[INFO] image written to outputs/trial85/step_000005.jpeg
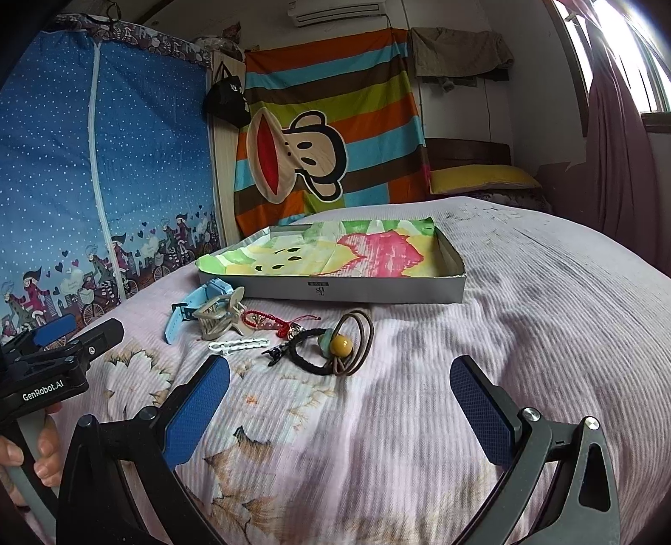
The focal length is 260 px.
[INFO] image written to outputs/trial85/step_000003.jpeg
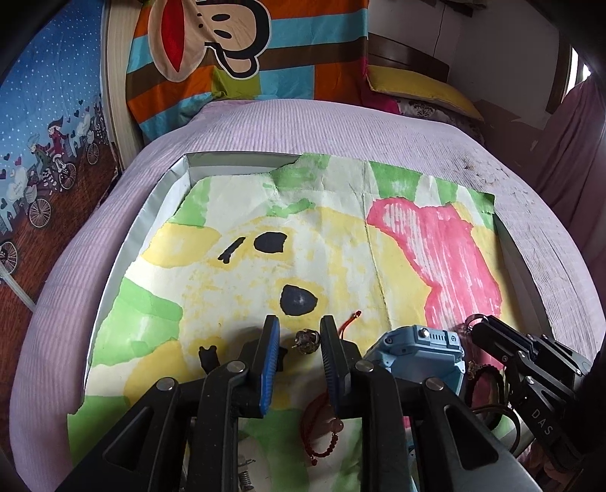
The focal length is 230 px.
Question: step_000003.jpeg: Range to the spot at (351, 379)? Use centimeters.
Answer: 7.3

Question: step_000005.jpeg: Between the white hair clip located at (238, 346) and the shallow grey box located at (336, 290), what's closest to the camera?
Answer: white hair clip

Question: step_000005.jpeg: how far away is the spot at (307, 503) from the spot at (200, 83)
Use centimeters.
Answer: 170.8

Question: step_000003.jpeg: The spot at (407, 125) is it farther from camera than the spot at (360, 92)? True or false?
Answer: False

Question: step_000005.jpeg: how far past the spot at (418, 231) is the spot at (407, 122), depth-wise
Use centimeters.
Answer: 99.7

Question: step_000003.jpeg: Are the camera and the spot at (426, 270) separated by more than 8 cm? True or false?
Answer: True

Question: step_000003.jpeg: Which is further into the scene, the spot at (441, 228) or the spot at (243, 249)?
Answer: spot at (441, 228)

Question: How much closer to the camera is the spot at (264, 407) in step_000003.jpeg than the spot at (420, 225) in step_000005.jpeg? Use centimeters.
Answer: 40.7

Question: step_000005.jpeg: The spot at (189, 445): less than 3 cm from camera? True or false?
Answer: False

